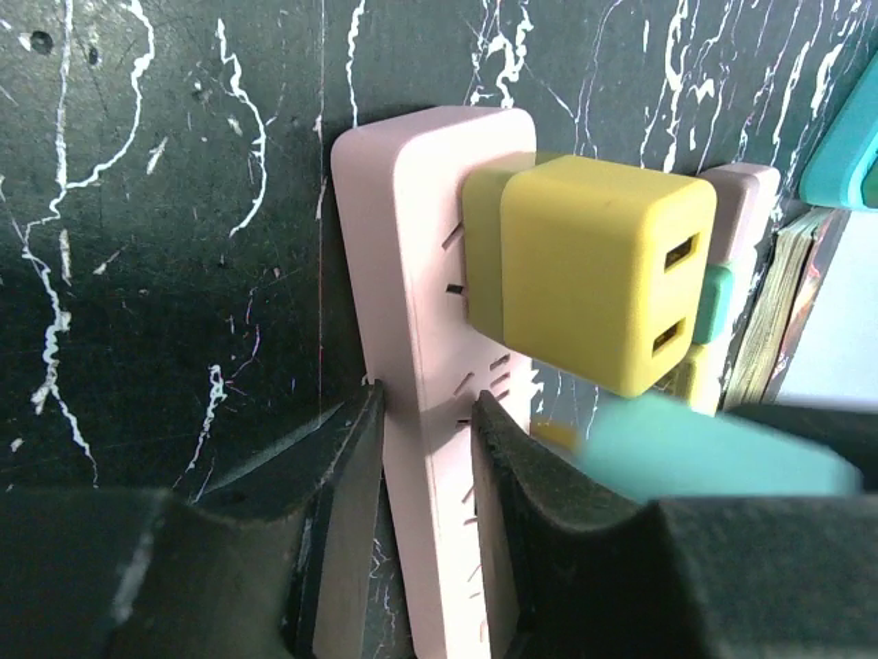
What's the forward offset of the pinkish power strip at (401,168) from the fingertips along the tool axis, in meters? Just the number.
0.009
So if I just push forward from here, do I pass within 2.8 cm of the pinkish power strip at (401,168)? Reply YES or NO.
NO.
